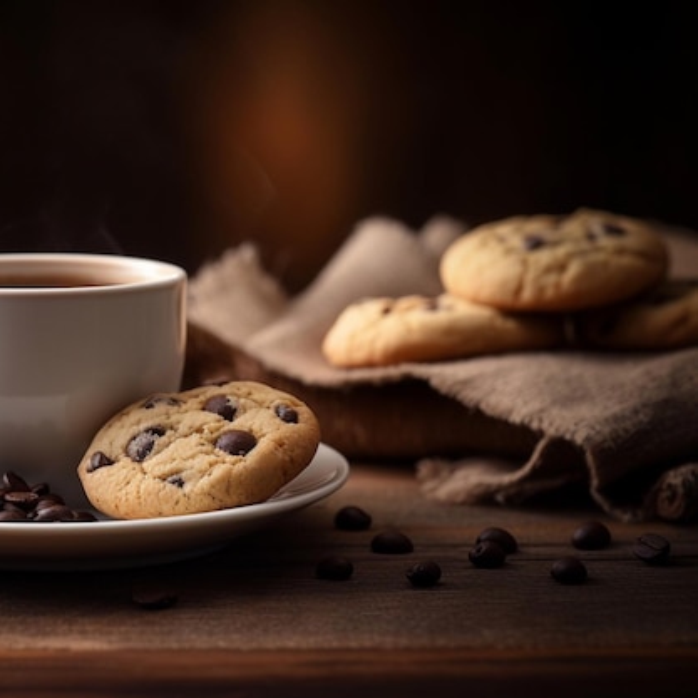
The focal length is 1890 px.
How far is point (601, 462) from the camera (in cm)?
55.1
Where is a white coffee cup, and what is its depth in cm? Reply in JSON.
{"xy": [7, 357], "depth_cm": 52.0}
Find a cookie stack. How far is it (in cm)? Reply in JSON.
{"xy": [528, 297], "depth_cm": 61.0}
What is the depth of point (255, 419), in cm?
50.6
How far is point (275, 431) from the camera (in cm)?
49.7
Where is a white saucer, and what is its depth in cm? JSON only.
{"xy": [34, 539], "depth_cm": 46.3}
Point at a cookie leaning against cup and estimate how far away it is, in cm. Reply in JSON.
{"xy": [198, 451], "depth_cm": 49.4}
